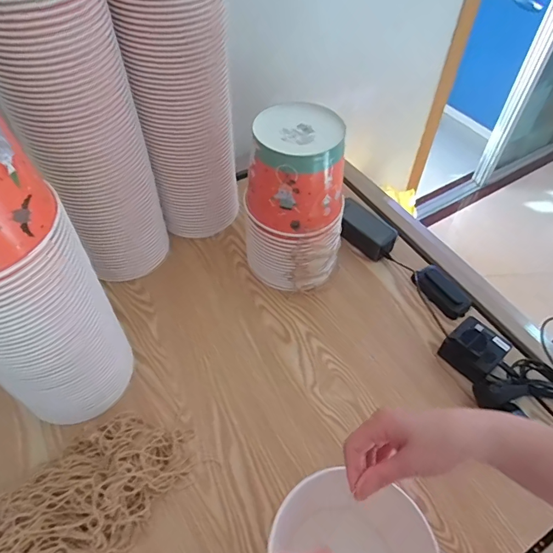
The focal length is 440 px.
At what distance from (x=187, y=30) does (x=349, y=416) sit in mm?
581

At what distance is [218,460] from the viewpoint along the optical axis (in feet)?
1.968

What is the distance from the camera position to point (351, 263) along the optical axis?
0.813m

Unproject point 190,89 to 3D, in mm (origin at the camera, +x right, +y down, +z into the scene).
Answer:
(-129, -281, 660)

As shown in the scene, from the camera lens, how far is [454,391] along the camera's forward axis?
0.668 meters

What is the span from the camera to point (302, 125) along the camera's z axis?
632mm

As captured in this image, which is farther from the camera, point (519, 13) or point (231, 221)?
point (519, 13)

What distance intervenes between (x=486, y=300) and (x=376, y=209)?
283 mm

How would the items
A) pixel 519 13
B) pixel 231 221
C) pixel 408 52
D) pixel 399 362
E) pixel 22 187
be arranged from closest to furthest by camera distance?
pixel 22 187
pixel 399 362
pixel 231 221
pixel 408 52
pixel 519 13

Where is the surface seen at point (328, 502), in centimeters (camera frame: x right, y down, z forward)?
(6.8, 29.1, 56.6)

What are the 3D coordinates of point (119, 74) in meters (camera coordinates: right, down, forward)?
(-0.217, -0.279, 0.605)

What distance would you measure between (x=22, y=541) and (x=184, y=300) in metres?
0.395

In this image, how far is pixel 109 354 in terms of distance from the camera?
23.83 inches

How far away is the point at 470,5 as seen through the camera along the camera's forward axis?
1.263 m

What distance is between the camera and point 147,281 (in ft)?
2.597

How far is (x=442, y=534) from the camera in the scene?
1.807 feet

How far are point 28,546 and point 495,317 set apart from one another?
29.26 inches

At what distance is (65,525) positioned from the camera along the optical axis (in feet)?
1.682

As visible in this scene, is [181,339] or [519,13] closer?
[181,339]

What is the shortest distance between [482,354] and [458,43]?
1123 mm

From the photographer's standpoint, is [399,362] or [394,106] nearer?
[399,362]

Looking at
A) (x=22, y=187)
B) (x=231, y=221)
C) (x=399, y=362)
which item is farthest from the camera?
(x=231, y=221)

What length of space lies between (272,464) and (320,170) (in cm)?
41.0
